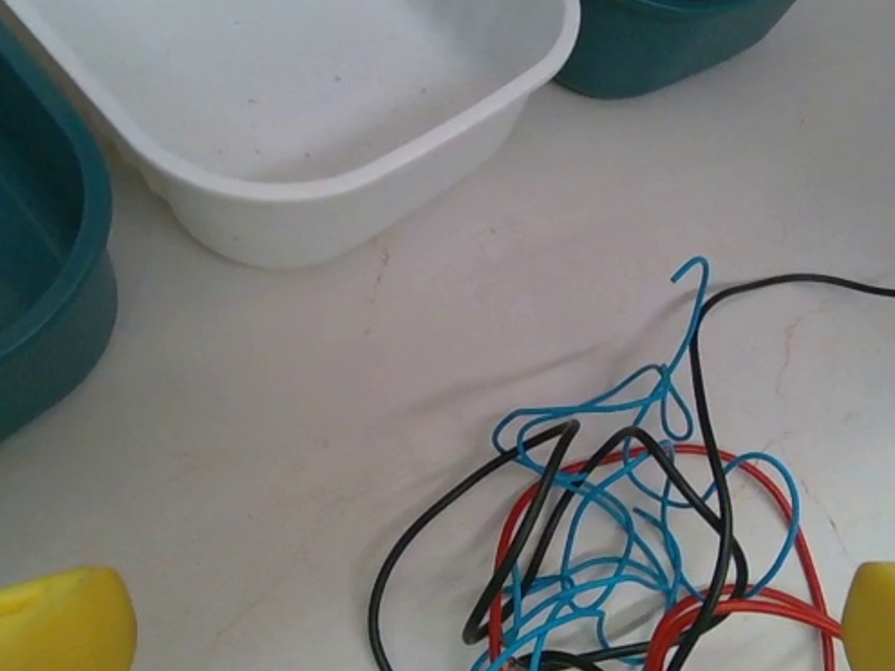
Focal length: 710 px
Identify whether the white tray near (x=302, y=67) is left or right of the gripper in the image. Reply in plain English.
I'd say left.
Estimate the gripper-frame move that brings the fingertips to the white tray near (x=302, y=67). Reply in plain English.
Move 7.3 centimeters left, 4.6 centimeters up and 23.6 centimeters forward.
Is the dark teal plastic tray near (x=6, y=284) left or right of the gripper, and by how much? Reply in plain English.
Approximately 15.2 centimeters left.
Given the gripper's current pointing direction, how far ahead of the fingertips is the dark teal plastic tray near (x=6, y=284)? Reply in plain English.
It's 13.9 centimeters.
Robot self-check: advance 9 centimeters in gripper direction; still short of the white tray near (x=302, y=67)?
Yes
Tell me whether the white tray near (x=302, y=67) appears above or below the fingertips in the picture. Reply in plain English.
The white tray near (x=302, y=67) appears above the fingertips in the picture.
